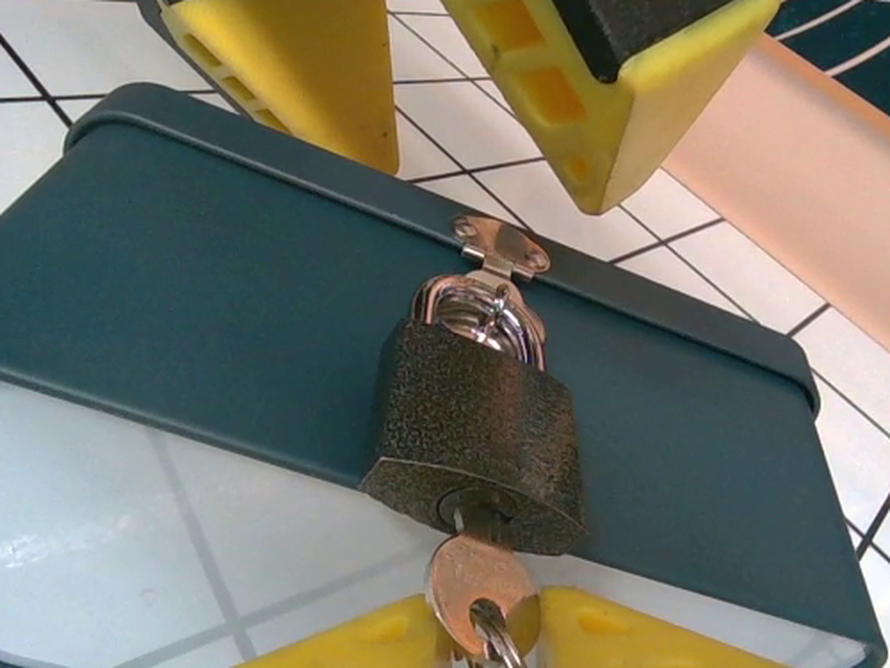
Lining up with the silver hasp at pixel column 502, row 253 — what's the left/right and up/down move for the gripper?
0.3 centimetres to the right and 3.2 centimetres up
Along the gripper's pointing direction, how far is the fingertip plane from the silver hasp at pixel column 502, row 253?
6.4 centimetres
